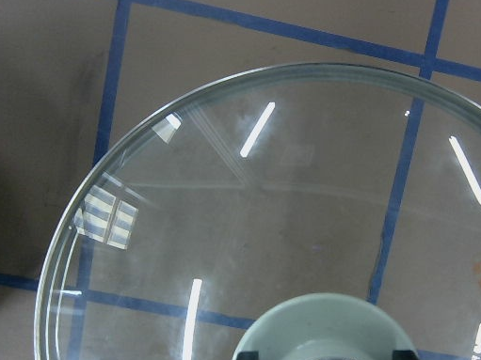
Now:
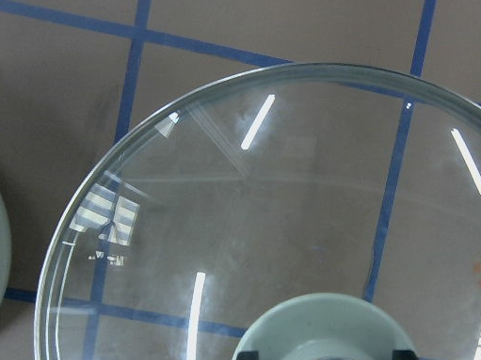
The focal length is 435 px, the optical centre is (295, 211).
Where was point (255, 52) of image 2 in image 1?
[255, 15]
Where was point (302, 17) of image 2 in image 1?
out of view
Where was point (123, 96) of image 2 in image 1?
[109, 63]
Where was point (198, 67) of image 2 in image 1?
[191, 31]
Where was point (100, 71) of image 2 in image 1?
[83, 36]
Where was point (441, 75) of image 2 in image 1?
[462, 44]
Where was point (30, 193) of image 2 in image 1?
[9, 169]
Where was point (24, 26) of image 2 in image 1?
out of view
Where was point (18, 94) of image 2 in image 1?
out of view
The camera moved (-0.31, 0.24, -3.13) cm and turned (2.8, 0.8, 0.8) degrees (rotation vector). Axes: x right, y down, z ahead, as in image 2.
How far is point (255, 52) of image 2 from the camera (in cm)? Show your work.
Same point in image 1: (255, 15)
Lens distortion: small
With the camera's turn undone = (255, 15) rotated by (-2.8, -0.8, -0.8) degrees = (247, 40)
Disparity in y = 40 - 52 = -12 px
Pixels from centre = 40 - 211 = -171 px
Depth = (focal length * move down - pixels from centre * move ahead) / disparity = (435 * 0.24 - (-171) * (-3.13)) / (-12) = (104.4 - 535.23) / (-12) = -430.83 / (-12) = 35.9 cm
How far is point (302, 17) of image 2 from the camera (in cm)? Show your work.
Same point in image 1: out of view, so can't triangulate
Depth ~ 36.8 cm
